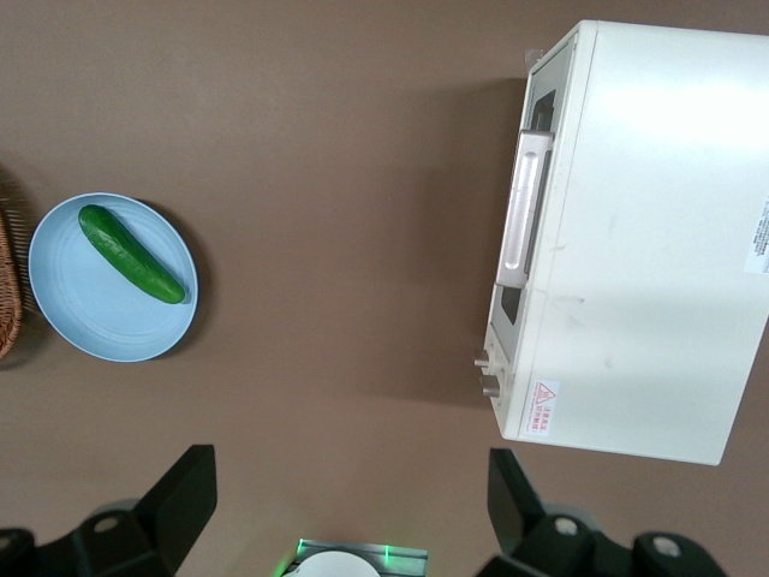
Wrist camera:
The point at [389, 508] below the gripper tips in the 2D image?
Yes.

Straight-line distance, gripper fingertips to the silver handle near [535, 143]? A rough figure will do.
It measures 31 cm.

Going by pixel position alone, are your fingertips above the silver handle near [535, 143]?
No.

